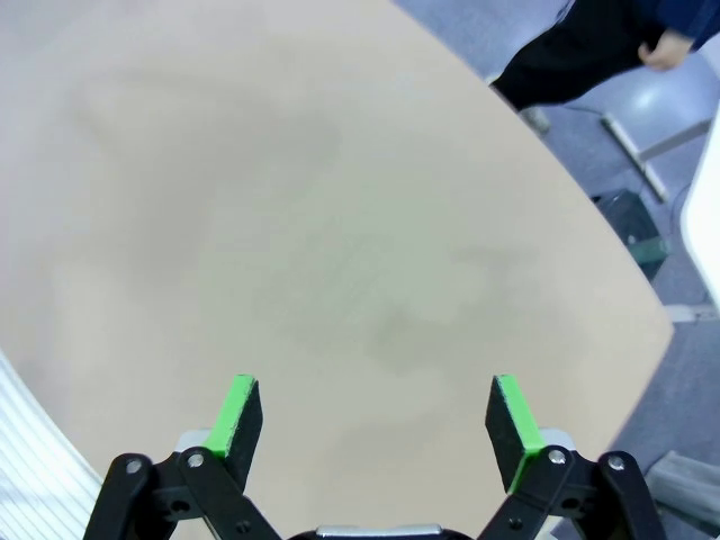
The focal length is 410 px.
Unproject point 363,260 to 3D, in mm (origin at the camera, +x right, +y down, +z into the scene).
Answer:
(2, -18, 380)

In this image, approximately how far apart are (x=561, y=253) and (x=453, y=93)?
8.51 inches

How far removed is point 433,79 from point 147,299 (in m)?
0.376

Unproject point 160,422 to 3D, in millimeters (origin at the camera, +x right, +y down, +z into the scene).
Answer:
(-188, 134, 334)

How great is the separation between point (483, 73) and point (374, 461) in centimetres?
157.1

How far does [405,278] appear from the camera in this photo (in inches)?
15.17

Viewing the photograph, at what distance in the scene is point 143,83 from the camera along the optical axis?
357mm

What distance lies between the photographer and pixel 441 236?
15.57 inches

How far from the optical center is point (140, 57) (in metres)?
0.358

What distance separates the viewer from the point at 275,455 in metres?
0.349

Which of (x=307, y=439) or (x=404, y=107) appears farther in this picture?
(x=404, y=107)

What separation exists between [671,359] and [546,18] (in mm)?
1761

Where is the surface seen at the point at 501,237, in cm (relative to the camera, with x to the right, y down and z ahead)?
(14.6, -4.3, 40.8)

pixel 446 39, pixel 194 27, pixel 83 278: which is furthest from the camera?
pixel 446 39

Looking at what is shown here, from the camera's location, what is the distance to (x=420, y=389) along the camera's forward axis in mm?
377

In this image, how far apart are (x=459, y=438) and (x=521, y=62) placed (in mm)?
959

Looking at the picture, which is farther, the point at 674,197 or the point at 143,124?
the point at 674,197

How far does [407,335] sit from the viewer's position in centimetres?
38.0

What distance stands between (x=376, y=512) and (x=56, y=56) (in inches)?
24.94

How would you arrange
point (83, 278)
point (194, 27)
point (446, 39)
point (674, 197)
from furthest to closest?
point (674, 197) > point (446, 39) > point (194, 27) > point (83, 278)

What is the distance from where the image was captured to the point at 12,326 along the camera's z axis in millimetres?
311

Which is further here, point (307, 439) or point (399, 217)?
point (399, 217)

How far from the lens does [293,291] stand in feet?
1.202
